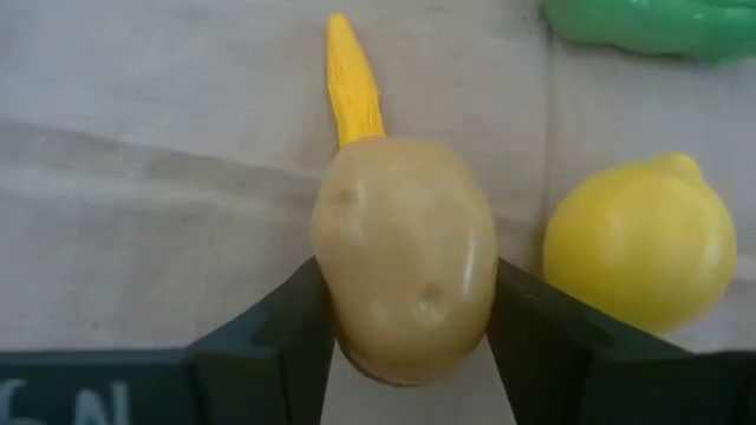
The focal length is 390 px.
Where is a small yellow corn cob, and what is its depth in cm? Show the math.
Location: (356, 85)
Edge pixels: (327, 83), (372, 74)
Size in pixels = √((372 − 327)² + (83 − 74)²) = 46 px
Real size ≈ 1.6 cm
Depth = focal length × real size / size in pixels = 390 × 1.6 / 46 = 13.6 cm
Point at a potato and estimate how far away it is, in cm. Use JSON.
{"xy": [404, 253], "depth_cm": 8.2}
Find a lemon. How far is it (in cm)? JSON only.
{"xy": [638, 241], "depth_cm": 9.4}
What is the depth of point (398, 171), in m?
0.089
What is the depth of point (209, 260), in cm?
12.1
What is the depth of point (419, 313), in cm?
7.8
